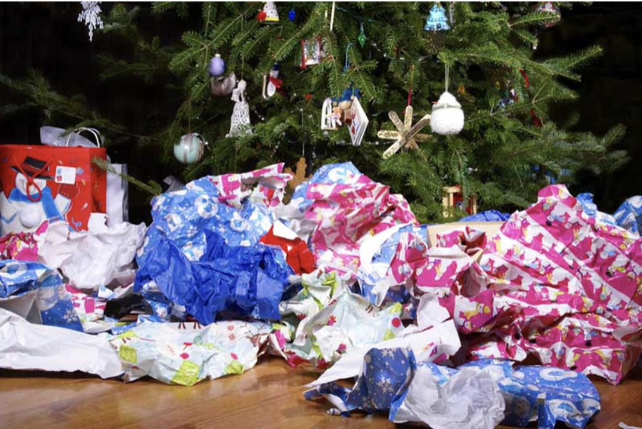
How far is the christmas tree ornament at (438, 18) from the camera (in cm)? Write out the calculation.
Edges: (437, 2), (437, 31)
True size ≈ 8.4 cm
Apparent size = 31 - 2 = 29 px
Focal length ≈ 800 px
Depth = focal length × true size / apparent size = 800 × 8.4 / 29 = 231.7 cm
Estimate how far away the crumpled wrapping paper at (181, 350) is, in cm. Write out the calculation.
Edges: (110, 342), (268, 340)
True size ≈ 34.1 cm
Apparent size = √((268 - 110)² + (342 - 340)²) = 158 px
Depth = focal length × true size / apparent size = 800 × 34.1 / 158 = 172.7 cm
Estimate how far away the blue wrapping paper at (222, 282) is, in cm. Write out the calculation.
Edges: (136, 259), (282, 298)
True size ≈ 36.8 cm
Apparent size = √((282 - 136)² + (298 - 259)²) = 151 px
Depth = focal length × true size / apparent size = 800 × 36.8 / 151 = 195.0 cm
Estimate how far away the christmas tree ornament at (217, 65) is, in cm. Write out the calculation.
Edges: (216, 53), (216, 77)
True size ≈ 7.4 cm
Apparent size = 77 - 53 = 24 px
Depth = focal length × true size / apparent size = 800 × 7.4 / 24 = 246.7 cm
